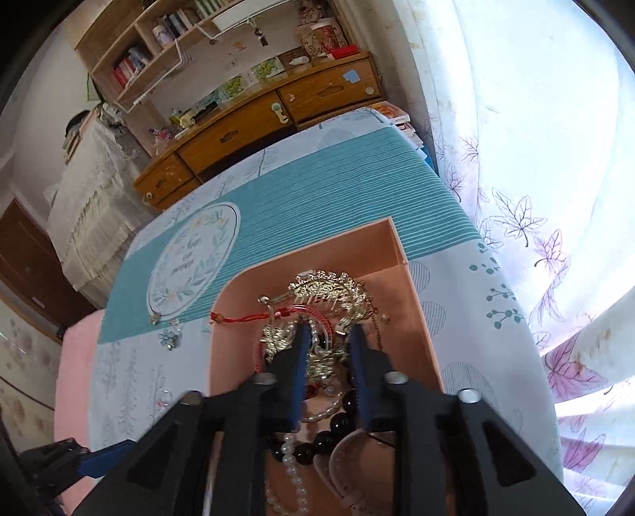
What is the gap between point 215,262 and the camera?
0.270 m

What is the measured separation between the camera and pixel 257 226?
0.903 feet

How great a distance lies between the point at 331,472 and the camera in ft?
0.324

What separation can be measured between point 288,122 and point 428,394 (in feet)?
3.032

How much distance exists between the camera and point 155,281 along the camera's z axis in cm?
32.0

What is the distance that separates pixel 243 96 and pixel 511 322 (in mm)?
1174

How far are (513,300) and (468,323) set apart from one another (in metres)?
0.038

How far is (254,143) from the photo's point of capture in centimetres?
81.5

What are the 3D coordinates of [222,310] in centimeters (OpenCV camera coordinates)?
(-7.5, 2.6, 15.9)

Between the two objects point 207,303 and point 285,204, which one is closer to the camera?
point 207,303

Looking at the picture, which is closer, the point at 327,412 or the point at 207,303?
the point at 327,412

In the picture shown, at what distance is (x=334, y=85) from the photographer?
64.8 cm

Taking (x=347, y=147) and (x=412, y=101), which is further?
(x=412, y=101)

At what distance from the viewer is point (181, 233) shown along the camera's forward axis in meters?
0.363

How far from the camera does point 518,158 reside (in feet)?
0.680

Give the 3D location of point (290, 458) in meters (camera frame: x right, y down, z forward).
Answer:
(-0.022, 0.106, 0.109)

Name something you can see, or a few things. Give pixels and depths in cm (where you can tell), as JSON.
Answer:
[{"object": "red cord bracelet", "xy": [246, 318]}, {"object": "pink box", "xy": [421, 330]}, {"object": "gold filigree ornament", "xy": [324, 363], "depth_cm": 13.2}, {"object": "gold leaf-shaped hair comb", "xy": [330, 288], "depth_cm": 16.4}]

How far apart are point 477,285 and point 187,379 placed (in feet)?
0.858
